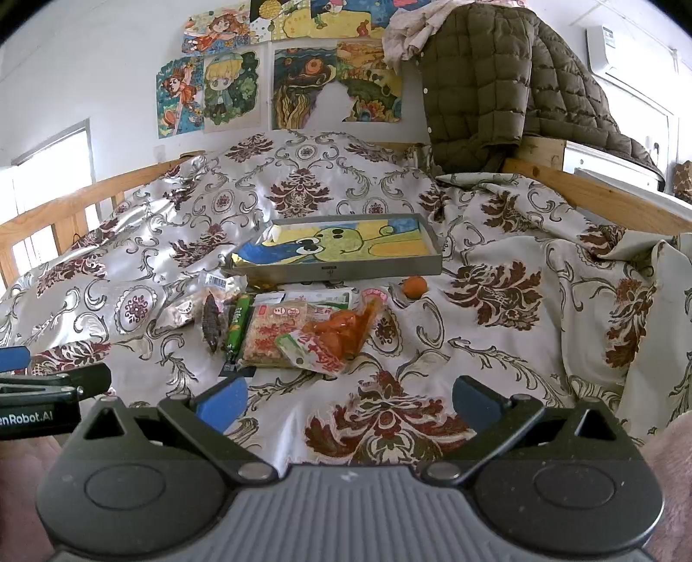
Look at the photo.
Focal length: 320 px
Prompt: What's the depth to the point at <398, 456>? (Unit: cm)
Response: 22.7

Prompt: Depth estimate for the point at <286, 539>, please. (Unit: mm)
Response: 38

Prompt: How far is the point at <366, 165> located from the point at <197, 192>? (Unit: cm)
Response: 48.0

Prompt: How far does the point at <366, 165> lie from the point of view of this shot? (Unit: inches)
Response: 33.1

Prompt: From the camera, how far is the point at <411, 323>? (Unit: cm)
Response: 37.7

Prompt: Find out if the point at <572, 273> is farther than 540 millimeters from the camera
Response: No.

